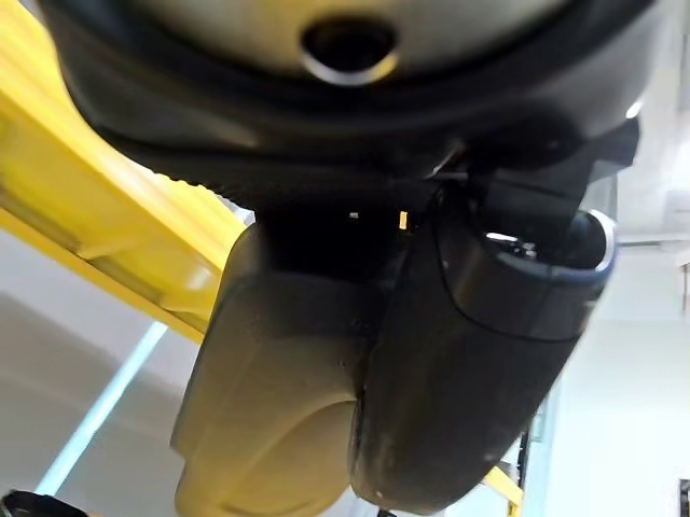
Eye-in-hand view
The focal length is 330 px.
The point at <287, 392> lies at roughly 4.6 inches from the camera.
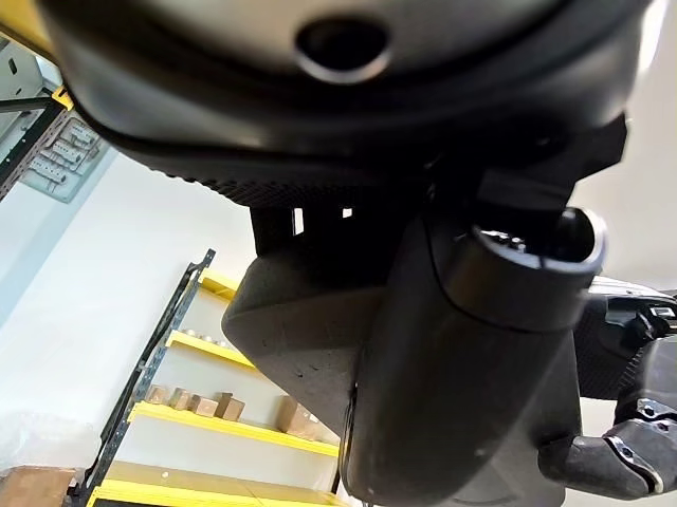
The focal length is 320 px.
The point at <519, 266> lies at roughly 2.7 inches from the camera.
